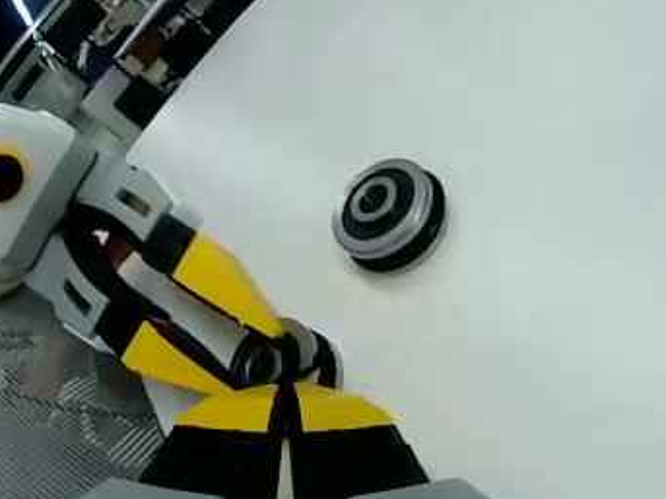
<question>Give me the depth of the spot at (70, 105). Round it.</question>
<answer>14 feet</answer>
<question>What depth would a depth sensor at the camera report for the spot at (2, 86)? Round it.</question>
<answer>13 feet</answer>
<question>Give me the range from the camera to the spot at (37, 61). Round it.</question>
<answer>14 feet</answer>
